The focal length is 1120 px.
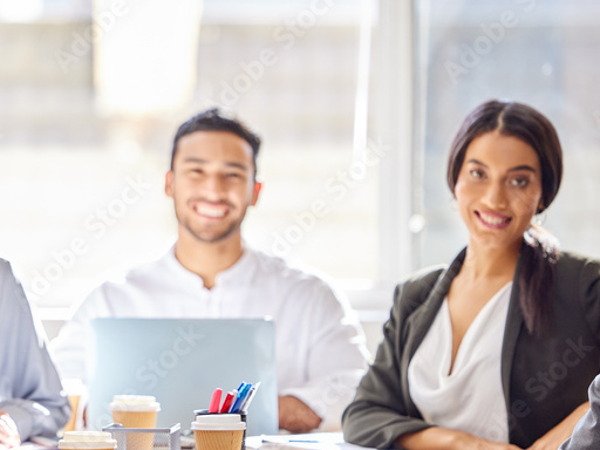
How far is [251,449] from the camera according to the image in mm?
2284

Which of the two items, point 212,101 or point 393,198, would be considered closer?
point 393,198

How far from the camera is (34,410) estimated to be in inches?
107

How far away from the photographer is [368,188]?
172 inches

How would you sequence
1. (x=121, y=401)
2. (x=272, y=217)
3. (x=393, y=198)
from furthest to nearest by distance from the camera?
(x=272, y=217) → (x=393, y=198) → (x=121, y=401)

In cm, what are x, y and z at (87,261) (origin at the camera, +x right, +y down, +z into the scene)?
(-96, 17, 498)

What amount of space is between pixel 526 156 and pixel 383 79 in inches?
57.4

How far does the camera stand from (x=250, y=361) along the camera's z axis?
254 centimetres

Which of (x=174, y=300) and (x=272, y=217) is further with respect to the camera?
(x=272, y=217)

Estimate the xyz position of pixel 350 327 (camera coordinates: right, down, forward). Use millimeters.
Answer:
(144, 293, 3213)

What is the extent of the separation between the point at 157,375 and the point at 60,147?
5433 mm

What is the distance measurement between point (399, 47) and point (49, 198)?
289cm

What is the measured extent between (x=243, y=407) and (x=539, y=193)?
120 cm

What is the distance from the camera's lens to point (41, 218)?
20.3 ft

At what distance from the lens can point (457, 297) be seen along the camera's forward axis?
285 centimetres

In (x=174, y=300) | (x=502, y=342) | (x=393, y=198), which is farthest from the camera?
(x=393, y=198)

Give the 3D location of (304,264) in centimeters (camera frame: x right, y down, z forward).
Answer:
(1, 12, 338)

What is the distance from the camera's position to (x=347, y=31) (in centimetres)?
767

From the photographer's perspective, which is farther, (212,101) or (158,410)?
(212,101)

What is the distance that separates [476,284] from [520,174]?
11.6 inches

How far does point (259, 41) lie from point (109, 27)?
1060 millimetres

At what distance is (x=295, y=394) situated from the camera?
9.59 feet

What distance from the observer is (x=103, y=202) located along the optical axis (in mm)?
5488
